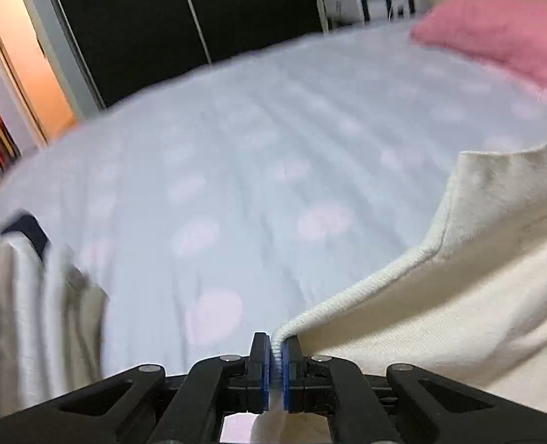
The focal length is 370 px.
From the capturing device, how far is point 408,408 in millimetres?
76

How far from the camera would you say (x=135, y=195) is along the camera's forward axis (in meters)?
0.66

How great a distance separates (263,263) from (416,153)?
0.30 metres

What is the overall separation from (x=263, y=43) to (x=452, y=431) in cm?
235.1

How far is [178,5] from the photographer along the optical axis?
186.3 centimetres

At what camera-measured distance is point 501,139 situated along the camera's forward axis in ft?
1.71

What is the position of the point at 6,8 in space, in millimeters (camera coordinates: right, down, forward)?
(-2499, -2090, 2395)

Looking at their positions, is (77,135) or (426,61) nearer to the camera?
(426,61)

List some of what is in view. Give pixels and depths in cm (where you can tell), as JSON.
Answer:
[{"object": "open door", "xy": [16, 45], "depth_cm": 260.7}, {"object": "cream knit garment", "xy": [500, 279]}, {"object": "pink pillow", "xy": [540, 45], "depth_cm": 61.0}, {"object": "pale blue spotted sheet", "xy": [256, 160], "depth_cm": 63.7}]

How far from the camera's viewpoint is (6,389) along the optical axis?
23.3 centimetres

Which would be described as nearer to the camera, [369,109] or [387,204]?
[387,204]

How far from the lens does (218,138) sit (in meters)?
0.75

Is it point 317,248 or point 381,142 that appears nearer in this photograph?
point 317,248

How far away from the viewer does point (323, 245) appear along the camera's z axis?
1.418 ft

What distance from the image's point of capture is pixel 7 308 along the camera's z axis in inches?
11.88

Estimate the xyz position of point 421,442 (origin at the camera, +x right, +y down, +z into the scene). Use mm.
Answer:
(32, 47, 65)

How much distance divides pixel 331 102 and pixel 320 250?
1.470 feet

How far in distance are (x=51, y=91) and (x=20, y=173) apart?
258.5 cm
